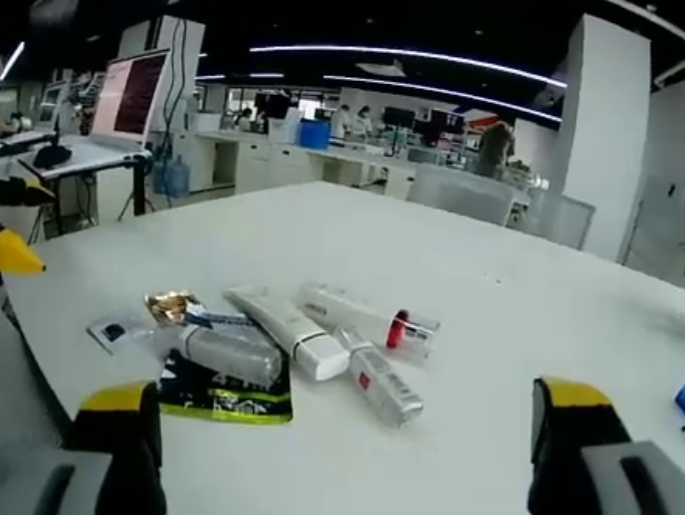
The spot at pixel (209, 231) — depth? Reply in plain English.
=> From where the picture was taken, the spot at pixel (209, 231) is about 595 mm away.
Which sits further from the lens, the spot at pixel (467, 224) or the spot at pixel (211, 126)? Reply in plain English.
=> Out of the spot at pixel (211, 126) and the spot at pixel (467, 224), the one further from the camera is the spot at pixel (211, 126).
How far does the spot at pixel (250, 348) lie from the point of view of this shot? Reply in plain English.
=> Judging by eye, the spot at pixel (250, 348) is 259 mm from the camera.
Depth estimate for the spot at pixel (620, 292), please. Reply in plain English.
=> The distance from the camera to the spot at pixel (620, 292) is 610 mm.
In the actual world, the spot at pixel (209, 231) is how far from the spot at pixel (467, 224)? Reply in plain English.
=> The spot at pixel (209, 231) and the spot at pixel (467, 224) are 769 mm apart.
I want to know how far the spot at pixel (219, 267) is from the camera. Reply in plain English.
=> The estimated depth of the spot at pixel (219, 267) from the camera is 467 mm.
